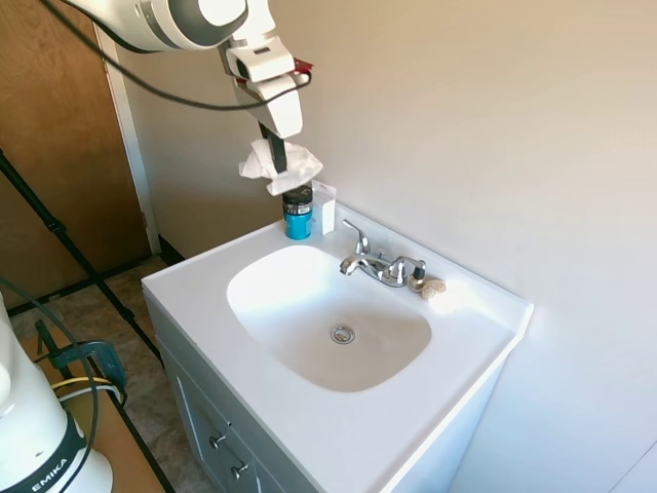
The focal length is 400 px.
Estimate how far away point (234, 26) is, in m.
0.461
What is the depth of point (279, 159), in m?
0.651
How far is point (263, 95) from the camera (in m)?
0.508
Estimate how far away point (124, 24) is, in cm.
46.3
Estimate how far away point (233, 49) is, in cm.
52.0
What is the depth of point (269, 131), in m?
0.609
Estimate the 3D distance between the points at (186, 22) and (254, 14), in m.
0.109
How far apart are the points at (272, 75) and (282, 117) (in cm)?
5.2
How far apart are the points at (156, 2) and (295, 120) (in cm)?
19.8
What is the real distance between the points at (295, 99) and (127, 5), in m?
0.209
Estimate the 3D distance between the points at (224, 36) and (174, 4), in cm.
6.3
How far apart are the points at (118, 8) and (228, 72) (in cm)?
14.4
